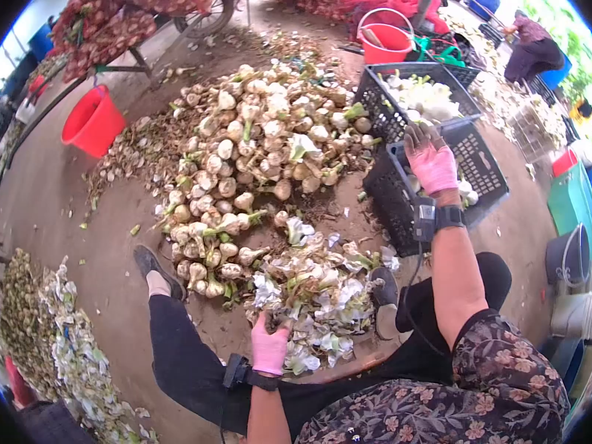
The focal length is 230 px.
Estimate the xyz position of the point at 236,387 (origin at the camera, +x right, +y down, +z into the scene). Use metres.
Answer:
(-0.104, 0.285, 0.304)

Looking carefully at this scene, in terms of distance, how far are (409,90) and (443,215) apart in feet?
2.12

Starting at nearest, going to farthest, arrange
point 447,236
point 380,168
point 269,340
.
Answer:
point 447,236, point 269,340, point 380,168

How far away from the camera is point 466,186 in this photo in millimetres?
660

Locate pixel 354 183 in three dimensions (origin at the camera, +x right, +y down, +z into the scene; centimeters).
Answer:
(19.6, -13.1, 74.0)

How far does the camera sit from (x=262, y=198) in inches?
28.18

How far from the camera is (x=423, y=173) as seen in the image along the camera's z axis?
35.1 cm

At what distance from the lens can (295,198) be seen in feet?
2.33

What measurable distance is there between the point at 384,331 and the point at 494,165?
668 mm

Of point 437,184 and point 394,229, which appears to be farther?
point 394,229

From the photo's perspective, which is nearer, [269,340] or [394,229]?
[269,340]

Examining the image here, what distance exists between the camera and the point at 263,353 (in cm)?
32.8

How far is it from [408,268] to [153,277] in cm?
80.8

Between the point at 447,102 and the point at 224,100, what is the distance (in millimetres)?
807

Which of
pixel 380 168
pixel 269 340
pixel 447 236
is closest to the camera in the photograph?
pixel 447 236

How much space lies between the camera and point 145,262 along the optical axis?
0.60 metres

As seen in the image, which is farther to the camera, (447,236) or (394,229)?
(394,229)

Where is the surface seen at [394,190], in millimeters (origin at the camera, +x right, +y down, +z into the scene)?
(274, -88, 587)

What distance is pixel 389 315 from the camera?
1.873 ft

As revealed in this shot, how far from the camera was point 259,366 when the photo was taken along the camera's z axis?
1.047 ft

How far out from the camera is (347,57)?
0.90 meters

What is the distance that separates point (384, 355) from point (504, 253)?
803 mm

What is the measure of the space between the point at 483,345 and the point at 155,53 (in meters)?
1.82
